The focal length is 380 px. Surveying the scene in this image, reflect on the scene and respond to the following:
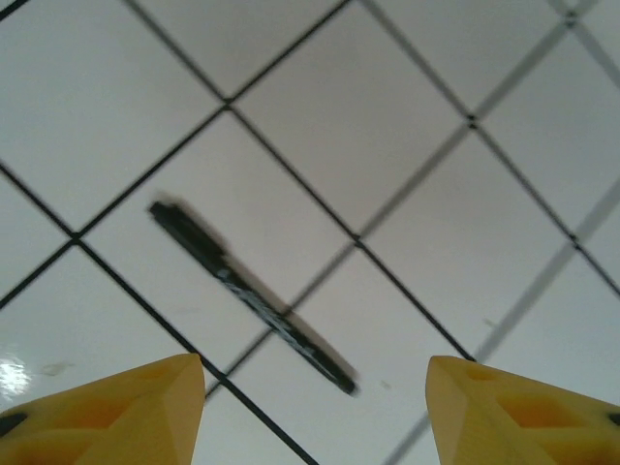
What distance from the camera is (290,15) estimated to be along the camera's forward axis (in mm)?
207

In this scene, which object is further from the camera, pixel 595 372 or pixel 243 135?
pixel 595 372

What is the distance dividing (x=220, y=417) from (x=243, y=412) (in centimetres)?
1.2

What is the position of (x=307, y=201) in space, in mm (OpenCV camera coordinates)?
(0, -17, 205)

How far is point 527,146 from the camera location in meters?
0.231

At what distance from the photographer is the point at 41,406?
67mm

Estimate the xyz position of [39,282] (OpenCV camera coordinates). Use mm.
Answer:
(-127, 23, 180)

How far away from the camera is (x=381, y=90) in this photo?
215 mm

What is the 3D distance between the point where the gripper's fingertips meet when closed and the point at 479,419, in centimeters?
3.9

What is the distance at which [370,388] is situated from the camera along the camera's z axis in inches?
8.15

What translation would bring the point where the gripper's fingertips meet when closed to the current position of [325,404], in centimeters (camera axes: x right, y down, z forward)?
(0.8, 5.6, 10.9)

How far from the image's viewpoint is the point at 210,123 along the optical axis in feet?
0.647

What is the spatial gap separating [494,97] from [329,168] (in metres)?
0.112

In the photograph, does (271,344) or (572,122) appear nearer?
(271,344)

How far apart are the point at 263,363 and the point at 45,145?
0.151 m

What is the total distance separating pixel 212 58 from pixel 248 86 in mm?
23

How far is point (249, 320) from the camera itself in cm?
19.7

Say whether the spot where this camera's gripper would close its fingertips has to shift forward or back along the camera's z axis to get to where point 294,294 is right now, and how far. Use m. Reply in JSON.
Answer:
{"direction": "forward", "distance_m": 0.108}

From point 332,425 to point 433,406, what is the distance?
0.130 m

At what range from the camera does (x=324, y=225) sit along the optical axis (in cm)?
20.6

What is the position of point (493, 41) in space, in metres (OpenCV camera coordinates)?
(0.112, -0.117, 0.229)

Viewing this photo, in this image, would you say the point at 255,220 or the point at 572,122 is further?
the point at 572,122

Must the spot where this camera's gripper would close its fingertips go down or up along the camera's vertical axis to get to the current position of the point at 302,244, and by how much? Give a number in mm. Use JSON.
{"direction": "up", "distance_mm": 29}

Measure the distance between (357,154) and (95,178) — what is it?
0.135m

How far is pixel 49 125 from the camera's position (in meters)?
0.183
